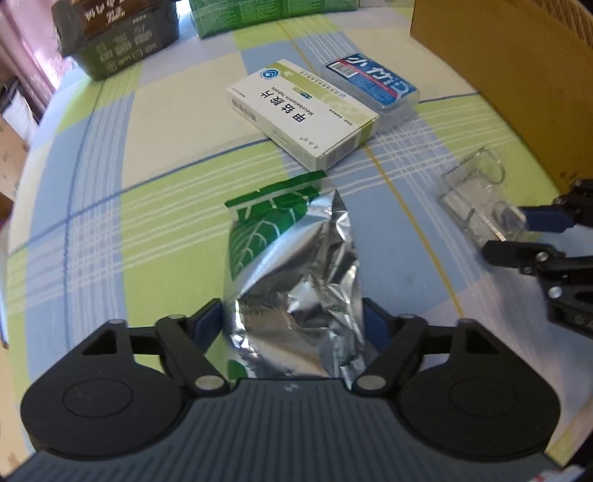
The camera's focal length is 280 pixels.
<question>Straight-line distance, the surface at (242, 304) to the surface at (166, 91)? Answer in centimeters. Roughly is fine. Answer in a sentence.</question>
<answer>The distance separating the surface at (242, 304) and the surface at (166, 91) is roughly 29 cm.</answer>
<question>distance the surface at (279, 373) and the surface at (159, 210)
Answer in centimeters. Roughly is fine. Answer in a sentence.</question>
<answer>The vector from the surface at (279, 373) to the surface at (159, 210) has a length of 16 cm.</answer>
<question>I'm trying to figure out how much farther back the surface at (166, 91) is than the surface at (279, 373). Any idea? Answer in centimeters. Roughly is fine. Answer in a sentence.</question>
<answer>The additional distance from the camera to the surface at (166, 91), beyond the surface at (279, 373), is 17 cm.</answer>
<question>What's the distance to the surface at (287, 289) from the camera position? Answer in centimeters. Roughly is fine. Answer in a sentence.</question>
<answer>From where the picture was taken, the surface at (287, 289) is about 13 cm away.</answer>
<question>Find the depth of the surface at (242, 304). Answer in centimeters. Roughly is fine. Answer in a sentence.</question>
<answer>From the viewpoint of this photo, the surface at (242, 304) is 12 cm away.</answer>
